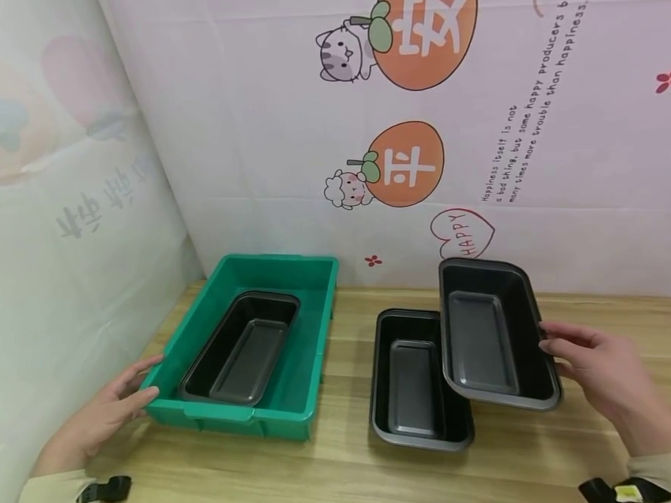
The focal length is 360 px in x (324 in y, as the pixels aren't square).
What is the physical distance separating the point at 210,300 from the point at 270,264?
0.458ft

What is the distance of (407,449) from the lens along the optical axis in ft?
1.610

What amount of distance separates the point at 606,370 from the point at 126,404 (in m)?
0.558

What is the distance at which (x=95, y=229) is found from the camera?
49.3 cm

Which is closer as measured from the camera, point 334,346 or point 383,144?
point 383,144

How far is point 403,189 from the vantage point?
621 millimetres

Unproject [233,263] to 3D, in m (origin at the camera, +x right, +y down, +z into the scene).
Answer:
(-0.210, 0.027, 0.725)

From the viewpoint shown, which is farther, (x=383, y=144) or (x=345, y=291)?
(x=345, y=291)

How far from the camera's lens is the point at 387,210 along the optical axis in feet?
2.138

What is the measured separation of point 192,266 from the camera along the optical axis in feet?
2.604

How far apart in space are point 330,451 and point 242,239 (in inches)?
17.73

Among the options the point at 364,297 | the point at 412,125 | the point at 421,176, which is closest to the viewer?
the point at 412,125

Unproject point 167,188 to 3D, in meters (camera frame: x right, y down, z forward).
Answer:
(-0.319, -0.134, 0.666)

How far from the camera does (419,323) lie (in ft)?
2.176

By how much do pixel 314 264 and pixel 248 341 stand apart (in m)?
0.203

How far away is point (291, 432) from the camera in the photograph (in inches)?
18.76

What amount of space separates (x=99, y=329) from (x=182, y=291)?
9.09 inches

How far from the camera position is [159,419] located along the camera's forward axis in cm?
49.2

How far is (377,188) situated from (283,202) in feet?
0.573

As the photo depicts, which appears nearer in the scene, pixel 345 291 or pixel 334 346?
pixel 334 346

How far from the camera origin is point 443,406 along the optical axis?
1.764 feet

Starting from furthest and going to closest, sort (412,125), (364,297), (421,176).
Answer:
(364,297) > (421,176) > (412,125)

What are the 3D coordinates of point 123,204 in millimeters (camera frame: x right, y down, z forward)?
(-331, -82, 543)
